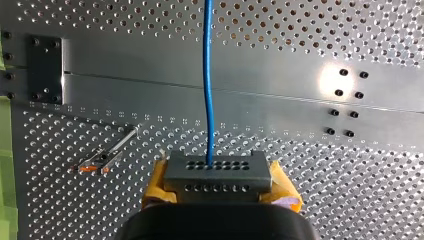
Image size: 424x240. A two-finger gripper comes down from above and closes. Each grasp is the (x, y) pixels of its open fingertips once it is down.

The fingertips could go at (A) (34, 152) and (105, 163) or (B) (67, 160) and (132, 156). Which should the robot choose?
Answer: B

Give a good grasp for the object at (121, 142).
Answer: [[75, 154], [125, 163]]

